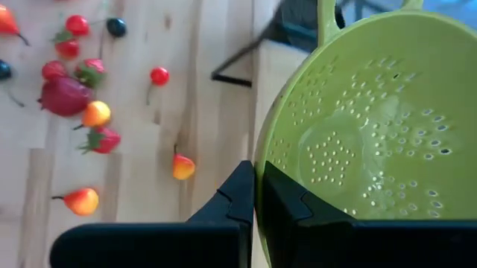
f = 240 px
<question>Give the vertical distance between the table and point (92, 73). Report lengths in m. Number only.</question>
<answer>0.028</answer>
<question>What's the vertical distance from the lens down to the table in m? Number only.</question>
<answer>0.360</answer>
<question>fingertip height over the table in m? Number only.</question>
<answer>0.264</answer>
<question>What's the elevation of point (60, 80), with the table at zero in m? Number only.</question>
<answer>0.034</answer>
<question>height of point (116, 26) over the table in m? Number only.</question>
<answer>0.017</answer>
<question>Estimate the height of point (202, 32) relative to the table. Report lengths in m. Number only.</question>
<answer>0.000</answer>
